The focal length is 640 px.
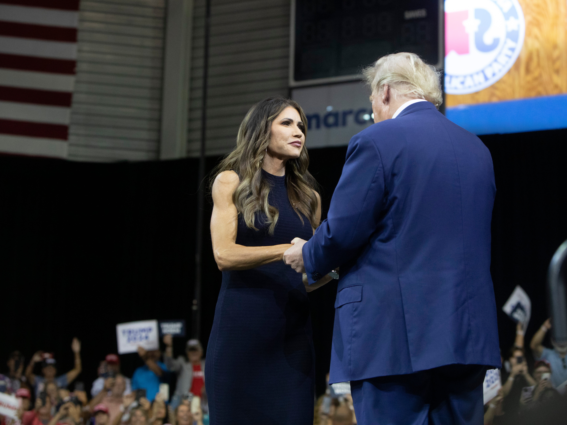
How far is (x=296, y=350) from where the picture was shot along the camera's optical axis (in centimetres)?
181

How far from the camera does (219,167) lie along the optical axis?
202cm

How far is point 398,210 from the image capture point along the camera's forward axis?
1.35 metres

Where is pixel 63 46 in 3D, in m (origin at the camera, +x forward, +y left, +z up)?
(8.96, 3.07, 2.32)

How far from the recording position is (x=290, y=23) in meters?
8.30

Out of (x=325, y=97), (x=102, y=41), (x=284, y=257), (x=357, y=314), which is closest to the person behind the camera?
(x=357, y=314)

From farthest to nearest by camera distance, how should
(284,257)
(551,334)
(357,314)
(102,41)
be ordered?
(102,41)
(551,334)
(284,257)
(357,314)

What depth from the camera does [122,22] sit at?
934 cm

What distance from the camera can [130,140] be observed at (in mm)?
9244

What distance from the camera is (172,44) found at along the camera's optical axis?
932 centimetres

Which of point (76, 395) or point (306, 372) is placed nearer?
point (306, 372)

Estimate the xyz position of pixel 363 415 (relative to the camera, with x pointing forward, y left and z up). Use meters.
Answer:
(1.33, -0.17, -0.43)

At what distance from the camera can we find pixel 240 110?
8.88m

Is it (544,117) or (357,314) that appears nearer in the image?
(357,314)

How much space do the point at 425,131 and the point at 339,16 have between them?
645 cm

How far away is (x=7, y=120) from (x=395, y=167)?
8.55 meters

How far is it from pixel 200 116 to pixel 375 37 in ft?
9.87

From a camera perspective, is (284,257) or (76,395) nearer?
(284,257)

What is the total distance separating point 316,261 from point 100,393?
554 centimetres

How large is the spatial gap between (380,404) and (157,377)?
5.66 m

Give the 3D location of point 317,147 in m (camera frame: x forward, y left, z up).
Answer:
(7.71, -0.41, 0.78)

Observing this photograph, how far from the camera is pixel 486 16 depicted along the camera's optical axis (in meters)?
5.75

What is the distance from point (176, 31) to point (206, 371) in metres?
8.19
